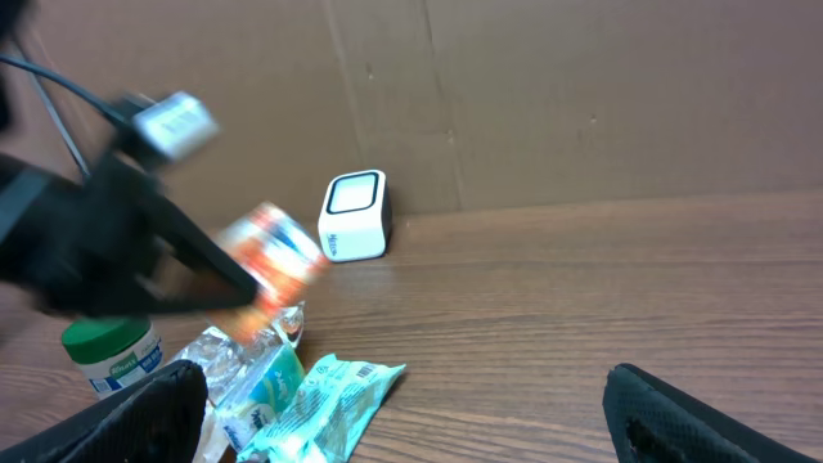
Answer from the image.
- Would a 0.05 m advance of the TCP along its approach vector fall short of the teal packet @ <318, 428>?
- yes
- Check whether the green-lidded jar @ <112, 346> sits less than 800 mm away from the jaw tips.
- yes
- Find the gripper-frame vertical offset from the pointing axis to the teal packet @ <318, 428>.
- 0.167 m down
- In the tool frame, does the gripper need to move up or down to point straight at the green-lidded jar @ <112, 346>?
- Down
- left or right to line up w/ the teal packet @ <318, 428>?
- Left!
